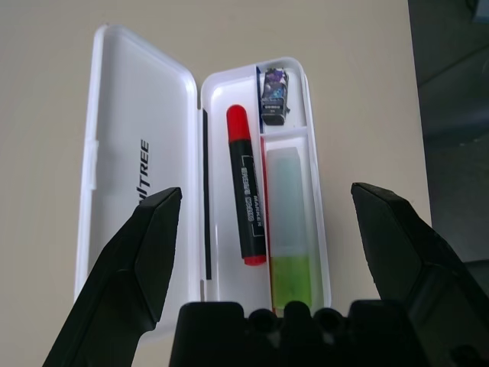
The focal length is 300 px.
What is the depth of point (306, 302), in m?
0.194
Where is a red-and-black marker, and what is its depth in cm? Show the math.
Pixel: (250, 221)
Edges: (237, 104), (255, 265)
Span in pixels = √((255 − 237)² + (265 − 104)²) = 162 px
Actual span ≈ 12.5 cm
Depth = focal length × actual span / span in pixels = 300 × 12.5 / 162 = 23.1 cm
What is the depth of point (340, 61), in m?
0.237
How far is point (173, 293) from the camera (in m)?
0.200
